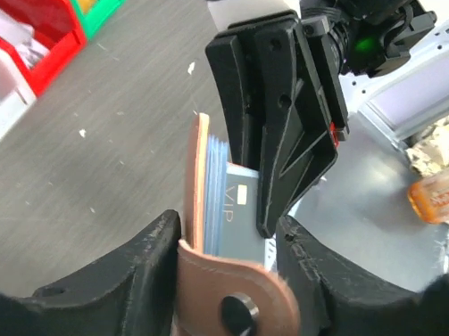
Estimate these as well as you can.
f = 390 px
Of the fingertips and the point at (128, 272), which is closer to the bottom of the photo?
The point at (128, 272)
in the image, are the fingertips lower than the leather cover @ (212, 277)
No
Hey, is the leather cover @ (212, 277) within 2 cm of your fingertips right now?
No
